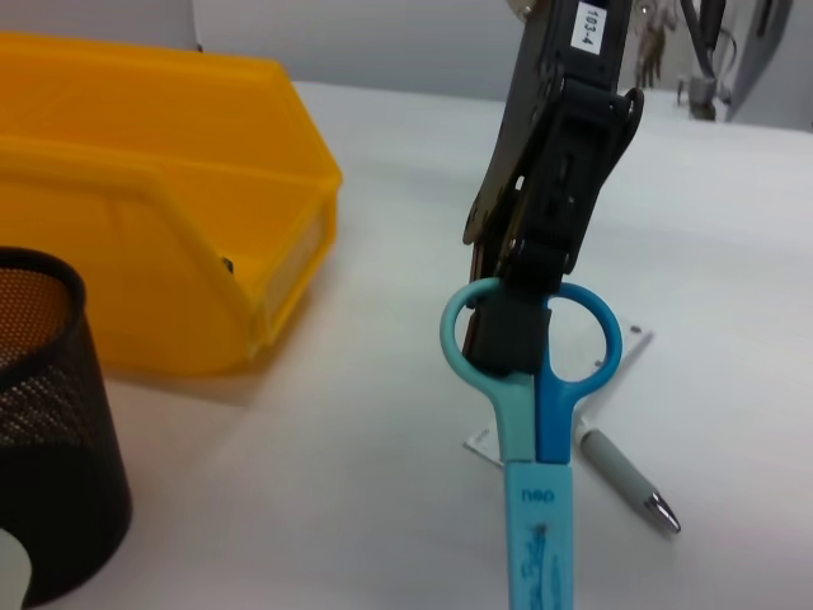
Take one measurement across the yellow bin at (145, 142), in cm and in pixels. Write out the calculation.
Real size ≈ 17.4 cm
Edges: (143, 368), (176, 51)
Size in the image = √((176 − 143)² + (368 − 51)²) = 319 px
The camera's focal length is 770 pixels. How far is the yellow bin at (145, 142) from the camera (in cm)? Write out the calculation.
Depth = focal length × real size ÷ size in the image = 770 × 17.4 ÷ 319 = 42.0 cm
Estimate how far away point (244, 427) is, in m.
0.363
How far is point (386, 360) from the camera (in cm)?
40.8
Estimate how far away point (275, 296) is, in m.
0.373
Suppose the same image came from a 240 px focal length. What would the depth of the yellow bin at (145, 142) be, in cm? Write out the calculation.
Depth = focal length × real size ÷ size in the image = 240 × 17.4 ÷ 319 = 13.1 cm
